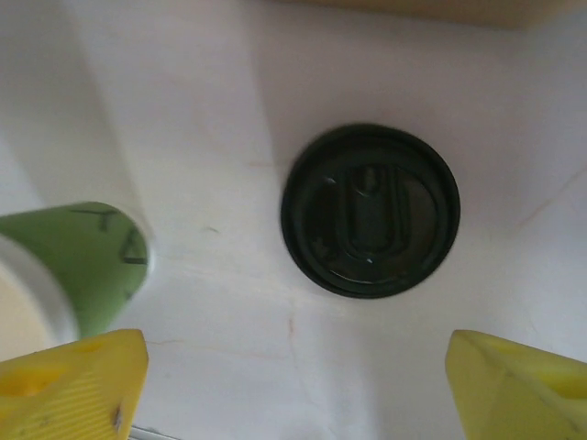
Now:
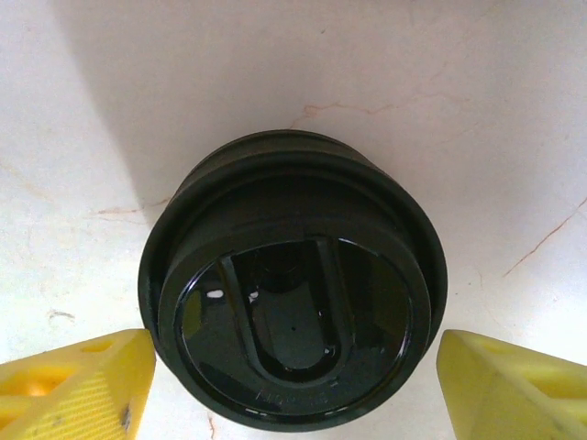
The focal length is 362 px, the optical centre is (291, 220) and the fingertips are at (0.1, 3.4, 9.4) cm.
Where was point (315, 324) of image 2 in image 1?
[383, 223]
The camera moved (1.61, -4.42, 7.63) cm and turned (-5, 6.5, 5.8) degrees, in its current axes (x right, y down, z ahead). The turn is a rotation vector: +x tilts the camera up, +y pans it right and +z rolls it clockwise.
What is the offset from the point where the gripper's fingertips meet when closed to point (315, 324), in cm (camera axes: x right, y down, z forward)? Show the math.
Match in image 1: (383, 223)
Lens distortion: small
Corrected for the turn = (383, 223) rotated by (5, -6.5, -5.8) degrees = (339, 185)
Disparity in y = 185 - 324 = -139 px
Pixels from centre = 185 - 220 = -35 px
Depth = (focal length * move down - pixels from centre * move ahead) / disparity = (362 * (-4.42) - (-35) * 7.63) / (-139) = (-1600.04 - (-267.05)) / (-139) = -1332.99 / (-139) = 9.6 cm
Right of the camera = (x - centre x) * depth / focal length = (315 - 291) * 9.6 / 362 = 0.6 cm
Down from the camera = (y - centre y) * depth / focal length = (324 - 220) * 9.6 / 362 = 2.8 cm
From the fingertips = (right, down, depth) - fingertips = (0.6, 2.8, 9.6) - (0.1, 3.4, 9.4) = (0.5, -0.6, 0.2) cm
Between the fingers? yes
